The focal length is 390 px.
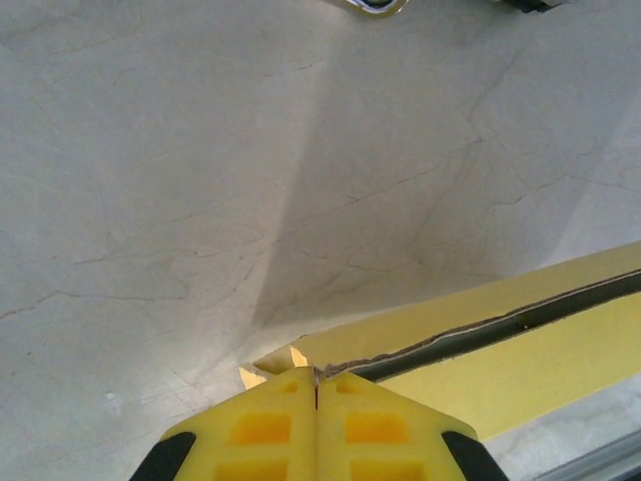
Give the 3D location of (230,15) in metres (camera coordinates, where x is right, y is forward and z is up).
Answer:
(-0.043, 0.199, 0.115)

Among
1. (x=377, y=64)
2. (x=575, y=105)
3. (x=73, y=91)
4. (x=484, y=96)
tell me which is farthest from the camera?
(x=575, y=105)

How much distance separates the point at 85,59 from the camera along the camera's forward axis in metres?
0.18

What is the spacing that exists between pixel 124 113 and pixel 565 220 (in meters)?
0.30

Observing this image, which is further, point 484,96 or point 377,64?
point 484,96

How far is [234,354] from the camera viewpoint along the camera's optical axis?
0.743 ft

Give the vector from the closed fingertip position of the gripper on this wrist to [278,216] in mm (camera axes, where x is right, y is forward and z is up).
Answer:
(-21, 130, 49)

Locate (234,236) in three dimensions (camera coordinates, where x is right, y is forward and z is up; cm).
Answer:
(-4.4, 21.7, 0.3)

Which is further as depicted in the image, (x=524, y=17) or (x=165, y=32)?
(x=524, y=17)

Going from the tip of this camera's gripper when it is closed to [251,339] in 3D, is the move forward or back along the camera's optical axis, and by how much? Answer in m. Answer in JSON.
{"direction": "forward", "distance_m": 0.136}

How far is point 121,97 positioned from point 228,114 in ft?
0.17

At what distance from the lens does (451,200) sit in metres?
0.26

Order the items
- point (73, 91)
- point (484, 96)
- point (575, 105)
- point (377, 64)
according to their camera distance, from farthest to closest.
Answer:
1. point (575, 105)
2. point (484, 96)
3. point (377, 64)
4. point (73, 91)

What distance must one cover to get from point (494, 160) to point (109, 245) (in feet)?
0.79

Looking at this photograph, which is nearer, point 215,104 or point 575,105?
point 215,104

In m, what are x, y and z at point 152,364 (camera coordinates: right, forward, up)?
(-0.088, 0.213, -0.067)

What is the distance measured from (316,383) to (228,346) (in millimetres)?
155

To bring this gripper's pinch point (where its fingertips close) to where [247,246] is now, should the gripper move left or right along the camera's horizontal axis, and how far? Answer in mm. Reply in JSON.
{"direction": "left", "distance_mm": 38}

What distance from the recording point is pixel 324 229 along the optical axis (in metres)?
0.23

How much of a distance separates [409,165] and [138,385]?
20.1 centimetres

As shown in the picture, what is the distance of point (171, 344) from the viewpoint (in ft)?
0.70

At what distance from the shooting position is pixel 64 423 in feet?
0.67

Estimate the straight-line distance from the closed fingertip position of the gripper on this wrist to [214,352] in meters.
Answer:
0.14

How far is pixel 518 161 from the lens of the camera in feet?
0.89

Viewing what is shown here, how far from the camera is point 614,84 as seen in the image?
11.39 inches

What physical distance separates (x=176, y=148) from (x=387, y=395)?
0.17 meters

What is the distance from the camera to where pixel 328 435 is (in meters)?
0.06
